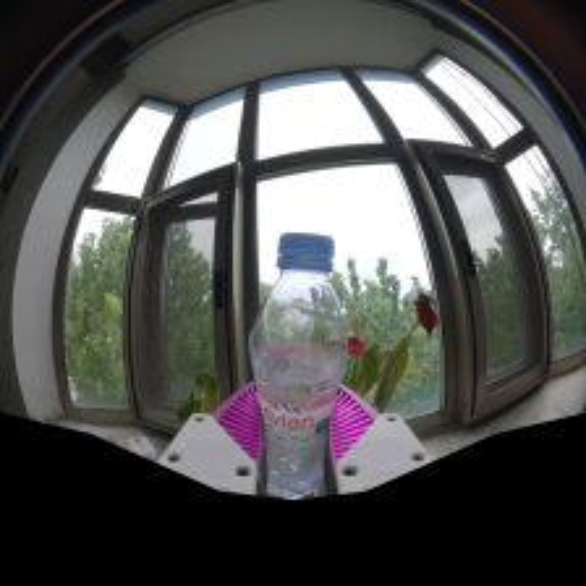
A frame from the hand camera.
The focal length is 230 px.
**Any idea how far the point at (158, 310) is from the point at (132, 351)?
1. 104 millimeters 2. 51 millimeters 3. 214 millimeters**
3

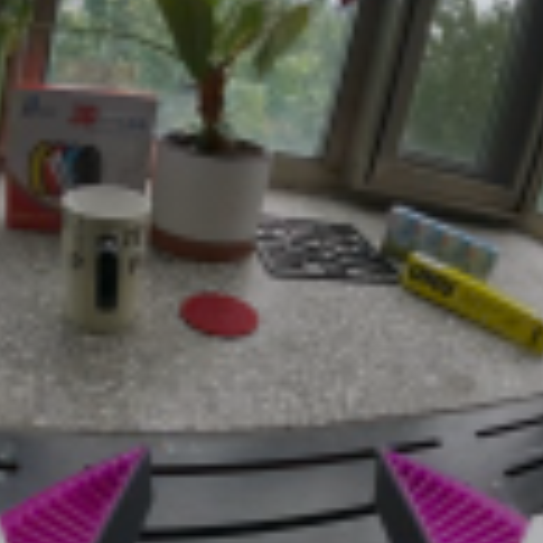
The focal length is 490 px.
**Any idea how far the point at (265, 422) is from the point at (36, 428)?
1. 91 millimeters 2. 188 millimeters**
2

